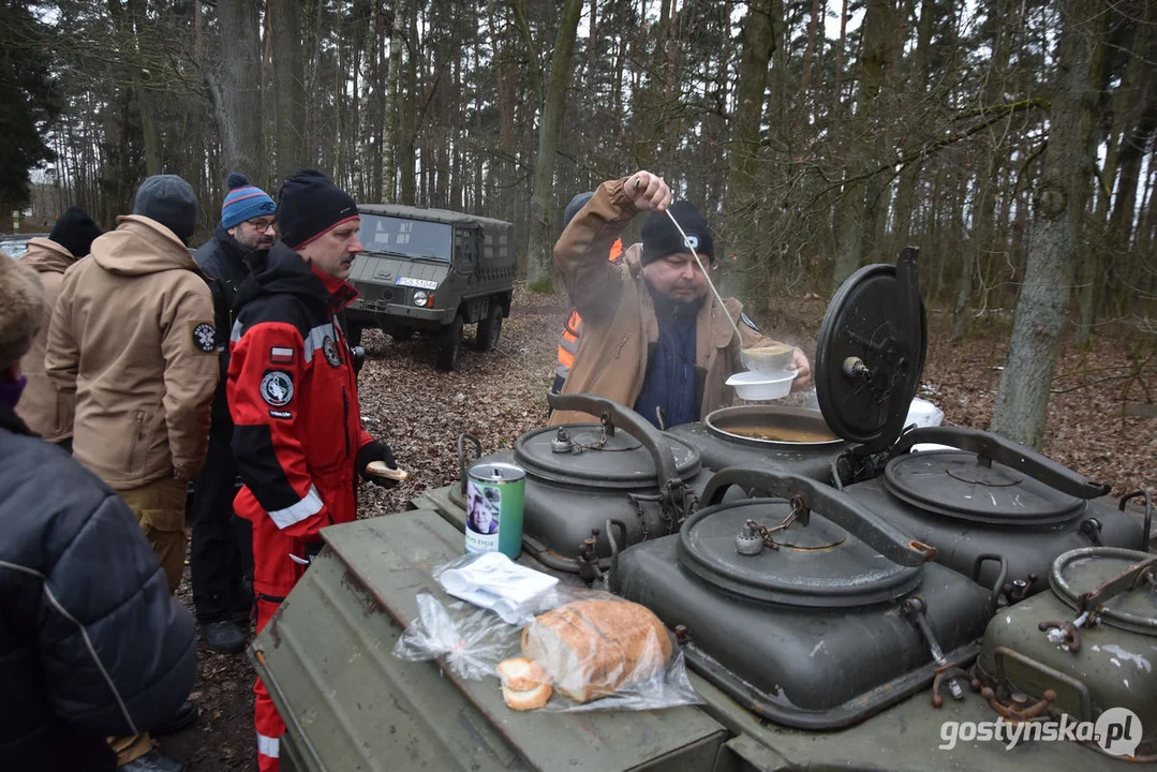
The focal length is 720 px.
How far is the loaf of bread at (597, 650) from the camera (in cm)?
148.8
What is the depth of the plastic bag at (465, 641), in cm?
164.8
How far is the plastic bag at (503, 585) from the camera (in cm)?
178.9
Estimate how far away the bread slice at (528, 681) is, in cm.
146.6
